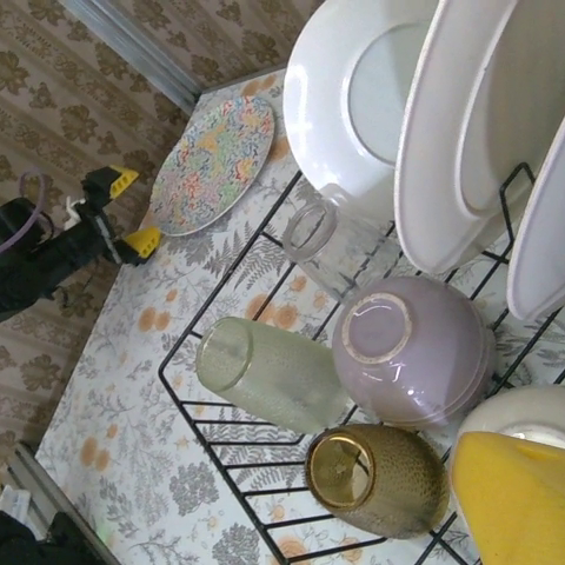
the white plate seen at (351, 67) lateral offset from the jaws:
10 cm to the right.
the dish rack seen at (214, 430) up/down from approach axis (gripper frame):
29 cm down.
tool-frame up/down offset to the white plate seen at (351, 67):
7 cm up.
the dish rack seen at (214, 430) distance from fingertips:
43 cm.
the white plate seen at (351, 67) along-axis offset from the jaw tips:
32 cm.
